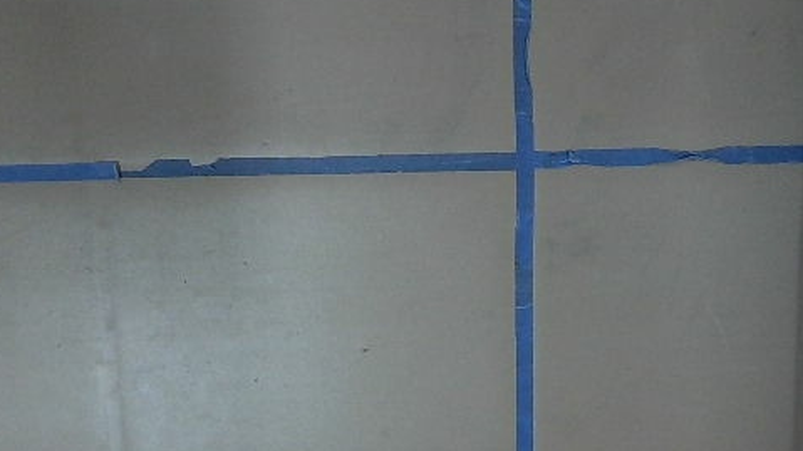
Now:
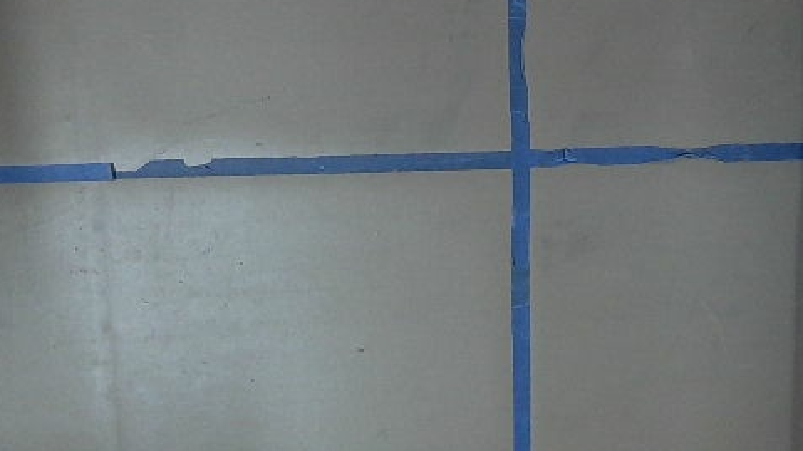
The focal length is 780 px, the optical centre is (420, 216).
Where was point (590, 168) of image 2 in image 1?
[594, 170]
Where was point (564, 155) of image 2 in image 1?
[568, 156]
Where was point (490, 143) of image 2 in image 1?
[494, 144]
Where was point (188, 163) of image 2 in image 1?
[193, 163]
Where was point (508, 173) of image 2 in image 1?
[512, 174]
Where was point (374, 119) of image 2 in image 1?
[379, 120]
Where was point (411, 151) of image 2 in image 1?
[416, 152]
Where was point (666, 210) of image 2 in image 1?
[669, 212]
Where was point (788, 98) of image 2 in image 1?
[791, 100]
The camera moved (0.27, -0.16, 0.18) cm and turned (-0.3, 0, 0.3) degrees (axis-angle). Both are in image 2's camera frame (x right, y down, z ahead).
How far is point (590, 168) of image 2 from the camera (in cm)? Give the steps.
Match in image 1: (594, 170)
Lens distortion: small
Corrected for the turn = (594, 170) rotated by (0.3, 0, -0.3) degrees = (594, 165)
Shift in x = 594 − 590 = 4 px, too small to triangulate
Depth ≈ 43.6 cm
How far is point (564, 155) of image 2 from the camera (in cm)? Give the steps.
Match in image 1: (568, 156)
Lens distortion: small
Corrected for the turn = (568, 156) rotated by (0.3, 0, -0.3) degrees = (568, 151)
Shift in x = 568 − 564 = 4 px, too small to triangulate
Depth ≈ 43.5 cm
